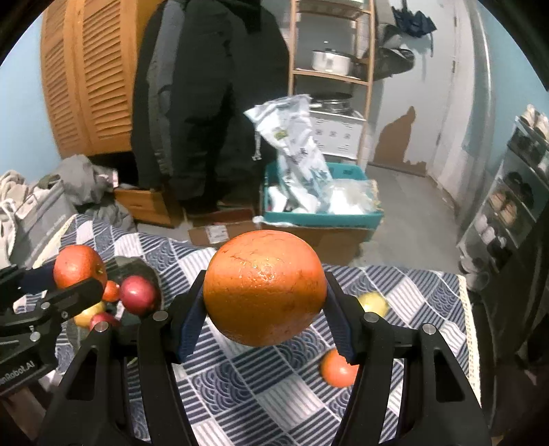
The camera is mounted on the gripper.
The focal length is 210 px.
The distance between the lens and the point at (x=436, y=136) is 1.22m.
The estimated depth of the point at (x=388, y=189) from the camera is 1.31m.
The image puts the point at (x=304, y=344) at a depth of 0.30m.
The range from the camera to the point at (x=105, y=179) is 0.75m.
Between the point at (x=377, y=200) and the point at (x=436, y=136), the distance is 1.48m.
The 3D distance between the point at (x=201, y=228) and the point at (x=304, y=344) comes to 0.59m.
